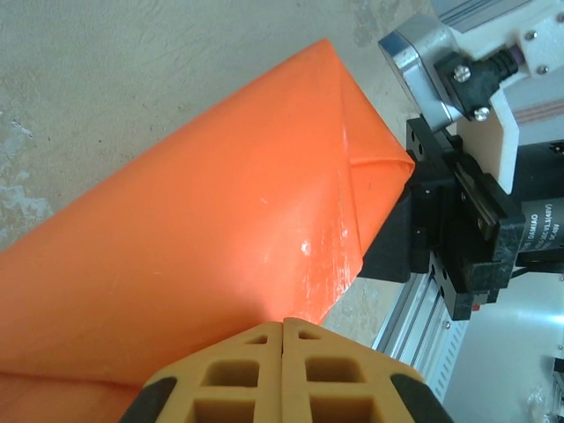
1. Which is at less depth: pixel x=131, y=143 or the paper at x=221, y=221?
The paper at x=221, y=221.
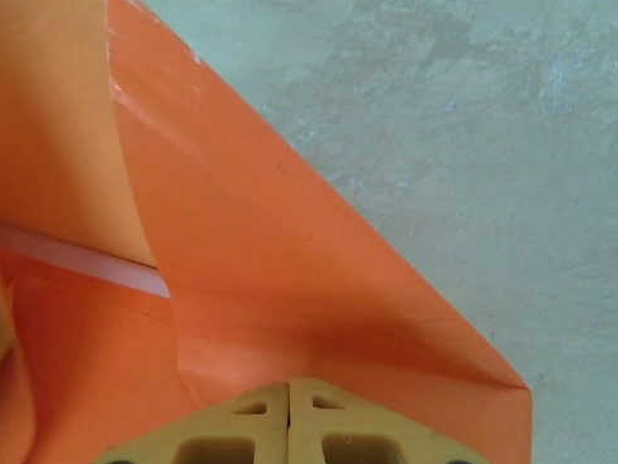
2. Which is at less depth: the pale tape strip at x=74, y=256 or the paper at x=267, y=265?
The paper.
